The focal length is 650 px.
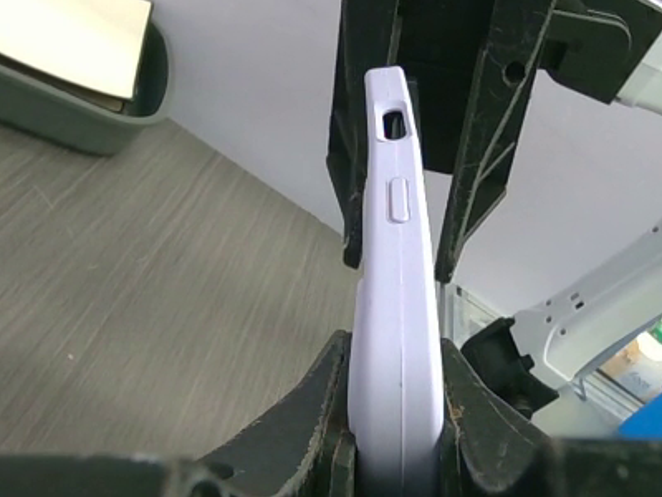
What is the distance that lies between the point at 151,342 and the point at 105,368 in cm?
5.0

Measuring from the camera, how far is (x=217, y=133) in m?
0.84

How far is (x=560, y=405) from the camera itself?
0.85 meters

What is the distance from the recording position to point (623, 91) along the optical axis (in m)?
0.36

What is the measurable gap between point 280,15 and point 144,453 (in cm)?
51.6

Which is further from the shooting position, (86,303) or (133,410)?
(86,303)

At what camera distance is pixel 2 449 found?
1.348ft

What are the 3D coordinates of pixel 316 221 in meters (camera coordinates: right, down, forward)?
(-0.015, -0.034, 0.821)

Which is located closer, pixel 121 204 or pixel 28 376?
pixel 28 376

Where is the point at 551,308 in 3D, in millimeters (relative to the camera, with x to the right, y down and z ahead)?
(192, 53, 547)

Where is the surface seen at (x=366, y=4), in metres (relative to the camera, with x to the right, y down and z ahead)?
(0.013, -0.089, 0.240)

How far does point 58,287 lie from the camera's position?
524mm

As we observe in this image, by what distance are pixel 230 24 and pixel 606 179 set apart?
1.627ft

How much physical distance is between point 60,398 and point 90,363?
38 mm

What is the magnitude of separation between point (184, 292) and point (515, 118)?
40.4 cm

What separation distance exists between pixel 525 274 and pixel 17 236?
0.62 m

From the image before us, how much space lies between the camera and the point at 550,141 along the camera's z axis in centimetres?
78.0

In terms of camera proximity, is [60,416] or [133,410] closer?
[60,416]

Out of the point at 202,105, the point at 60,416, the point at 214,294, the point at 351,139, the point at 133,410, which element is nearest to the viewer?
the point at 351,139

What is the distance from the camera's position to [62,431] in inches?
17.31

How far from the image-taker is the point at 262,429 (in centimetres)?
9.0

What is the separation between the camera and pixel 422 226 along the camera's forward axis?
11.9cm

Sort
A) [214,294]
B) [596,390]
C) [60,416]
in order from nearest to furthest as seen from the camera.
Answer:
[60,416], [214,294], [596,390]
